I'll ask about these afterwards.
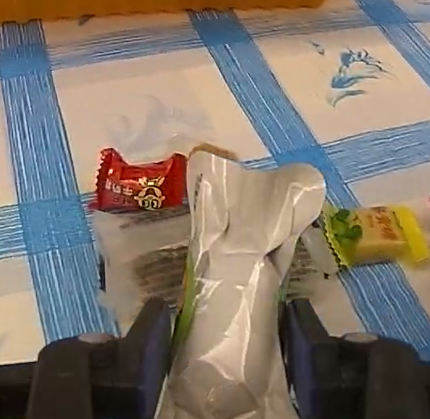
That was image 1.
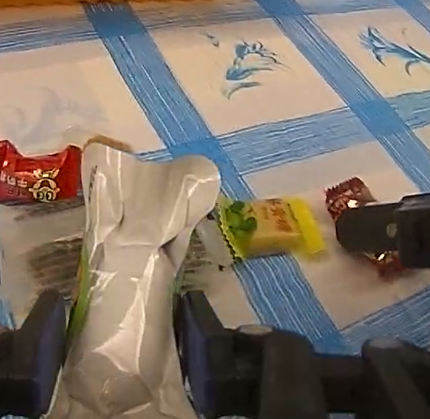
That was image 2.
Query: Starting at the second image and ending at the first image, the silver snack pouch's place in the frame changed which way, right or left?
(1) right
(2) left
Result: 1
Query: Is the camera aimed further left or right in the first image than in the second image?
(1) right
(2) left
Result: 2
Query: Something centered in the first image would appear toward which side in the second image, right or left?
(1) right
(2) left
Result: 2
